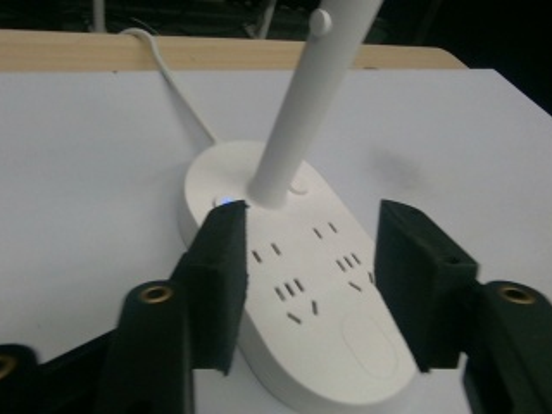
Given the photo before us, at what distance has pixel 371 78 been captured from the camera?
1.479ft

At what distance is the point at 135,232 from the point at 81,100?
12.3 centimetres

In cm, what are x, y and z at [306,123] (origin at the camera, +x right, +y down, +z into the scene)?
(1.5, -4.0, 18.1)

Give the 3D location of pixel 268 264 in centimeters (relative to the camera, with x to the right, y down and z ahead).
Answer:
(-0.4, 3.1, 20.0)

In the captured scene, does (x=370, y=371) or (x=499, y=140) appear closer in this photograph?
(x=370, y=371)

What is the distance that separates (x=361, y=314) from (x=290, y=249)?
52mm

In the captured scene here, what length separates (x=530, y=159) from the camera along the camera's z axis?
0.445 meters

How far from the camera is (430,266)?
7.5 centimetres

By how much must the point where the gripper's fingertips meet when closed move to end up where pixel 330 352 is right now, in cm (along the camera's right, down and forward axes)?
(1.5, 6.2, 6.6)

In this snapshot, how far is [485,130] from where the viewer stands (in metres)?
0.458

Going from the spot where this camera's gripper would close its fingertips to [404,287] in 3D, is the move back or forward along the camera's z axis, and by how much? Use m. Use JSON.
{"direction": "back", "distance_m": 0.027}

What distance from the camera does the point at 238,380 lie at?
0.616ft

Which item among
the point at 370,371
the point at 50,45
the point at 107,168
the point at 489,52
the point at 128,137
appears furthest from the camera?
the point at 489,52

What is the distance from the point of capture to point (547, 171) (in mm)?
439

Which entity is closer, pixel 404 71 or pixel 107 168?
pixel 107 168

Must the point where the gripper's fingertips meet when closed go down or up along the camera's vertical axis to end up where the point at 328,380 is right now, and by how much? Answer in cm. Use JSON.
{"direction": "down", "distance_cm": 7.2}

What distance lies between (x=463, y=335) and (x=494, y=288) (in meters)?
0.013

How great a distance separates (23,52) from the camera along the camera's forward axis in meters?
0.322

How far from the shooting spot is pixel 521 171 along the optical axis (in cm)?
42.0

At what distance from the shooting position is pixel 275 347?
173mm

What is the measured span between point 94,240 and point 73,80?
0.149 meters

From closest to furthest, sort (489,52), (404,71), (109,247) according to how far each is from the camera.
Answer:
(109,247) → (404,71) → (489,52)

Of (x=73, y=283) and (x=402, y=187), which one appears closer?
(x=73, y=283)

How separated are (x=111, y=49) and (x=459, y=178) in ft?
1.198

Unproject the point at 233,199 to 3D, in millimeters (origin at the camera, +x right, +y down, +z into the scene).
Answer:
(-25, -5, 222)

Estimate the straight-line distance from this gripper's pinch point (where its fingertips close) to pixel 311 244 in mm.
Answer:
107

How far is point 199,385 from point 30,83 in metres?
0.244
